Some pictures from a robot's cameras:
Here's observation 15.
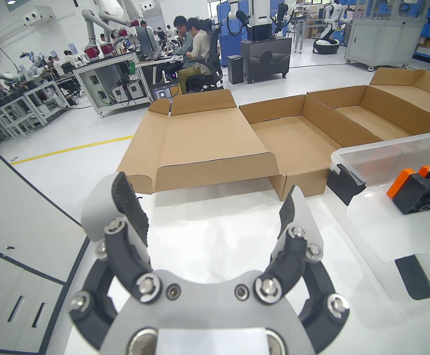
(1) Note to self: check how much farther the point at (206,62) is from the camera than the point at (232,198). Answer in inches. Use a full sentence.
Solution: Along the optical axis, the point at (206,62) is offset behind the point at (232,198) by 81.8 in.
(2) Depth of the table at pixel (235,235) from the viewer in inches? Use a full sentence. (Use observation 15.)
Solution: The table at pixel (235,235) lies at roughly 10.6 in from the camera.
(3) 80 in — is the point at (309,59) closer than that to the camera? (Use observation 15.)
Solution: No.
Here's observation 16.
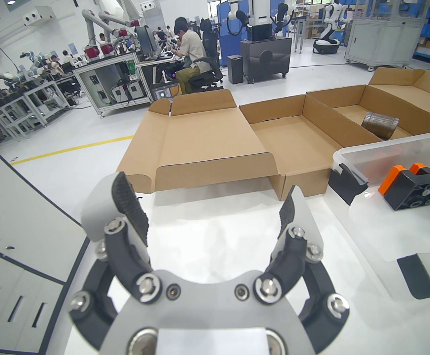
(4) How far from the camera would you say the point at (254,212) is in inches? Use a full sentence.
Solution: The estimated depth of the point at (254,212) from the camera is 11.6 in.
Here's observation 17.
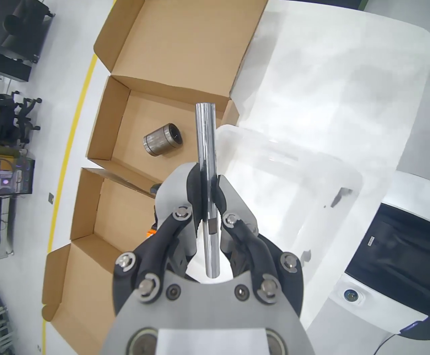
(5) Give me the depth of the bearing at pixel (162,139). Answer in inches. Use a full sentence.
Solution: The camera is separated from the bearing at pixel (162,139) by 12.9 in.
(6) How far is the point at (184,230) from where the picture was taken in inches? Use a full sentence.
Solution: Measured from the camera, the point at (184,230) is 3.4 in away.
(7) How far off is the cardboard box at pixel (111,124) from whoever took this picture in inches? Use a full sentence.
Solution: Along the camera's viewing axis, the cardboard box at pixel (111,124) is 16.1 in out.
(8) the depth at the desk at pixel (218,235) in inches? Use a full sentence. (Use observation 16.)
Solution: The z-distance from the camera to the desk at pixel (218,235) is 10.8 in.
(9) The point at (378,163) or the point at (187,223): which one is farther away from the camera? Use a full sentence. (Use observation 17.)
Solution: As for the point at (378,163) and the point at (187,223), the farther away is the point at (378,163).
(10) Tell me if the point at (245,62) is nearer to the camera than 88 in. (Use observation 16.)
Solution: No.
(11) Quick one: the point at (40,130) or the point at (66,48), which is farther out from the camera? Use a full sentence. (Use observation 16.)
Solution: Of the two, the point at (66,48) and the point at (40,130), the farther is the point at (66,48).
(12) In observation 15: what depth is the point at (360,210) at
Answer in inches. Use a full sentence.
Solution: The z-distance from the camera to the point at (360,210) is 10.1 in.
